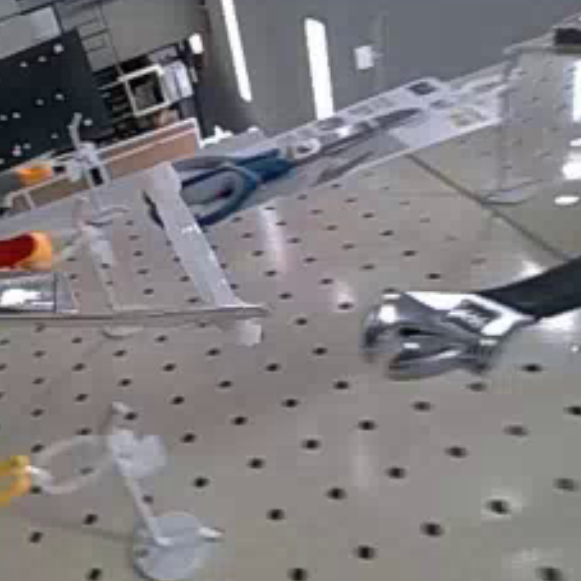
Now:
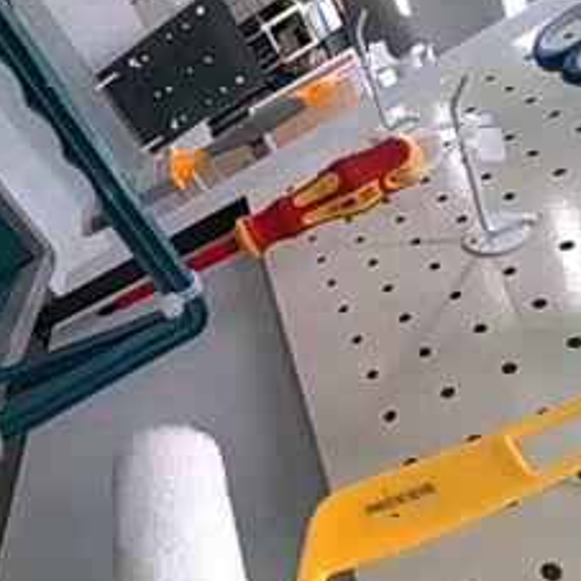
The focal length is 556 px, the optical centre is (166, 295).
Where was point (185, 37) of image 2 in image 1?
[40, 69]
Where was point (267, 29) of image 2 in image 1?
[125, 81]
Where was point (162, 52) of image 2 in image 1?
[14, 78]
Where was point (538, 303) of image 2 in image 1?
[124, 381]
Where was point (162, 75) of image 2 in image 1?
[11, 100]
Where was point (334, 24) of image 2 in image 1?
[186, 91]
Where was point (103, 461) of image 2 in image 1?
out of view
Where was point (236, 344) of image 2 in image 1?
out of view
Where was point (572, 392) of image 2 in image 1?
[109, 455]
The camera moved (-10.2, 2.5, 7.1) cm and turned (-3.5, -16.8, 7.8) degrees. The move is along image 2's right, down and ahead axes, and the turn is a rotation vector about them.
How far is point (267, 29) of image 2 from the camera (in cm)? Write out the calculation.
Match in image 1: (125, 81)
Lens distortion: small
Corrected for the turn = (125, 81) rotated by (3.5, 16.8, -7.8) degrees = (258, 34)
Shift in x = 258 - 267 = -9 px, too small to triangulate
Estimated depth ≈ 542.6 cm
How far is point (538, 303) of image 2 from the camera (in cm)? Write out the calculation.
Match in image 1: (124, 381)
Lens distortion: small
Corrected for the turn = (124, 381) rotated by (3.5, 16.8, -7.8) degrees = (298, 342)
Shift in x = 298 - 538 = -240 px
Pixels from centre = 298 - 166 = 132 px
Depth = (focal length · move right - pixels from centre · move ahead) / shift = (556 · (-10.2) - 132 · 7.1) / (-240) = (-5671.2 - 937.2) / (-240) = -6608.4 / (-240) = 27.5 cm
